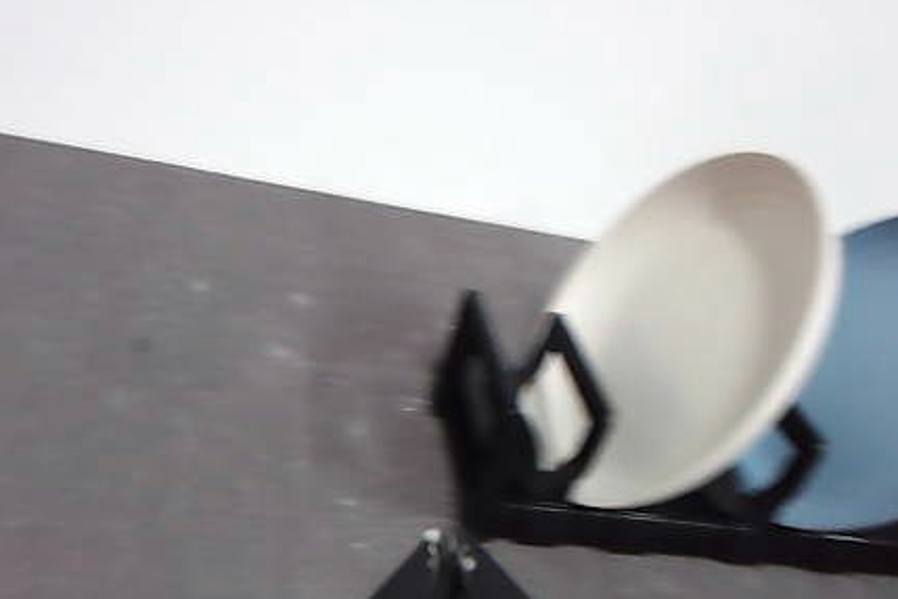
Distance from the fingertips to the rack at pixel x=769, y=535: 40.9 centimeters.
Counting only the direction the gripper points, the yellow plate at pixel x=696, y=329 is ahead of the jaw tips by 37.5 centimeters.
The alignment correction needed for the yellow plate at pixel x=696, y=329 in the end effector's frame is 13.3 centimeters right and 8.7 centimeters down.
